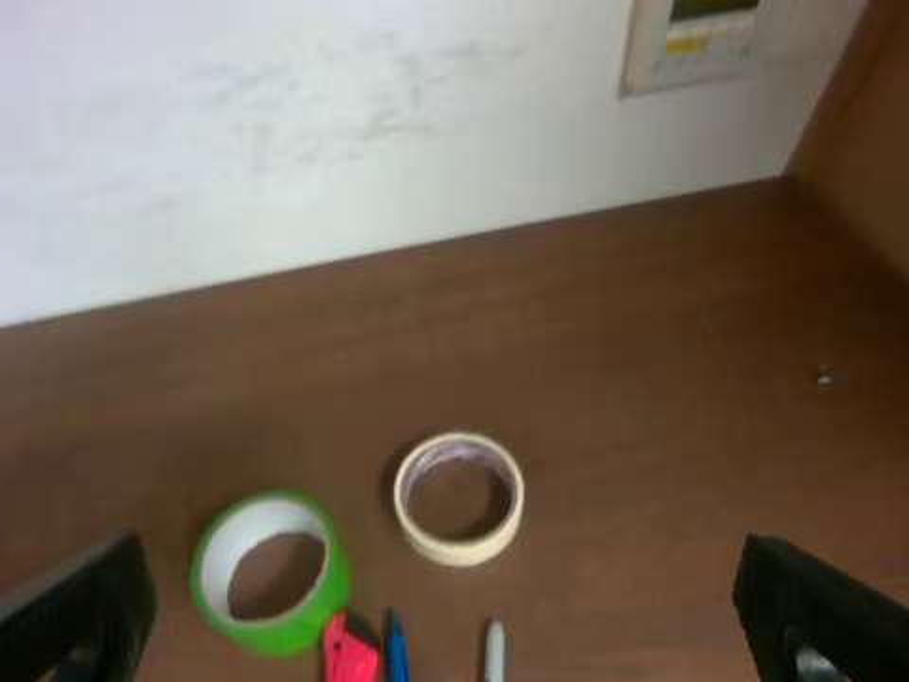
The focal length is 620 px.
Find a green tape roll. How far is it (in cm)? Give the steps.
Position in the image: (271, 514)
Endpoints: (212, 524), (330, 615)
Size in pixels = √((330 − 212)² + (615 − 524)²) = 149 px
Real size ≈ 9.5 cm
Distance from the camera = focal length × real size ÷ size in pixels = 620 × 9.5 ÷ 149 = 39.5 cm
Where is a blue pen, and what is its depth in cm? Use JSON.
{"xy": [398, 645], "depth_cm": 38.1}
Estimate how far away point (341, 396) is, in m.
0.515
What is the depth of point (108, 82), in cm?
44.8
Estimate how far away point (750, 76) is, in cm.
57.7
